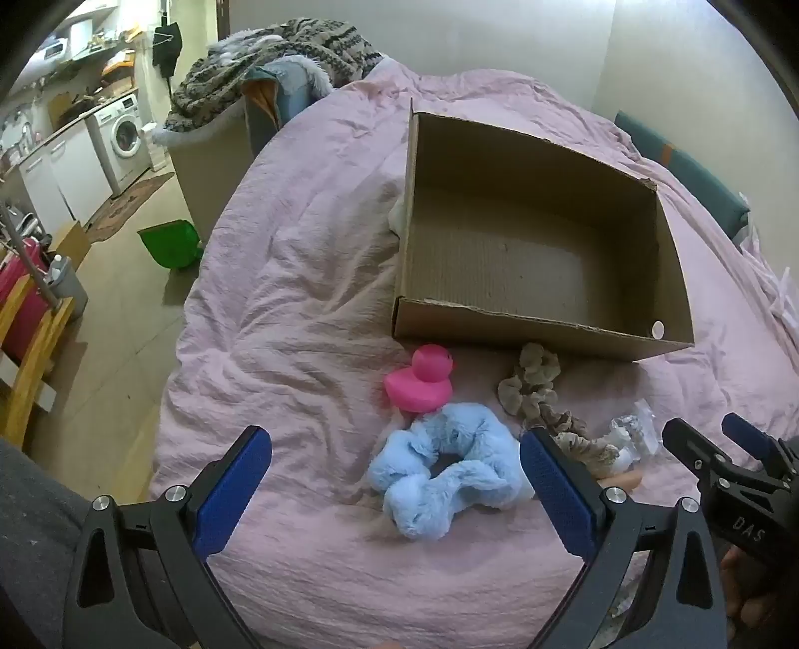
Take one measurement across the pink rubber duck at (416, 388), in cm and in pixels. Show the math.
Real size ≈ 5.0 cm
Opposite edges: (395, 407), (452, 358)
Size in pixels = sqrt((452 - 395)^2 + (407 - 358)^2) = 75 px
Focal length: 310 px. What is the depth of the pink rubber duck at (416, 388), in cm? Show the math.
Depth = focal length * real size / size in pixels = 310 * 5.0 / 75 = 20.7 cm
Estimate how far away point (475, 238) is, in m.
0.297
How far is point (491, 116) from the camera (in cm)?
86.2
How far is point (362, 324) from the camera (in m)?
0.258
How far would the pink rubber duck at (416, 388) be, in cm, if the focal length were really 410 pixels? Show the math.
Depth = focal length * real size / size in pixels = 410 * 5.0 / 75 = 27.3 cm
